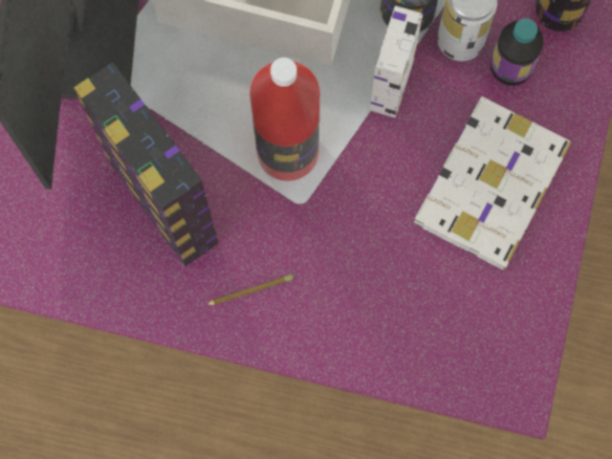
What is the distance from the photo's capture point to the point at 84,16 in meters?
1.920

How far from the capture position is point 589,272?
2.540 m

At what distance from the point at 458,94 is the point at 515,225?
0.213m

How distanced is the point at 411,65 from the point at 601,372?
2.867ft

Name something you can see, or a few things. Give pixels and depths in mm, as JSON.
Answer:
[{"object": "bottle", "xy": [286, 119], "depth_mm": 1632}, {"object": "box", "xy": [395, 61], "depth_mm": 1730}]

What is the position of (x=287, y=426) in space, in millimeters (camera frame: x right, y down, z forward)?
(-35, 365, 2467)

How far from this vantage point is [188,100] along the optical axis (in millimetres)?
1897

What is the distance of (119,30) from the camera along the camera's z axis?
75.37 inches

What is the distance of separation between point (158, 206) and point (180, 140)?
319 mm

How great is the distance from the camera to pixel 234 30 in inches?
73.95

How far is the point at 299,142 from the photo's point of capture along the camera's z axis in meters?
1.712

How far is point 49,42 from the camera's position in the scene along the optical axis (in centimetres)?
171.9

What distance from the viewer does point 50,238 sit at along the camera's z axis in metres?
1.848

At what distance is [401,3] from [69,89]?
1.593 feet

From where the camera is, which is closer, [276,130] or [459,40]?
[276,130]

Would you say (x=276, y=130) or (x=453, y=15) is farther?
(x=453, y=15)

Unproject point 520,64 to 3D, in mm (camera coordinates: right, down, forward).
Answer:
(295, -227, 1825)
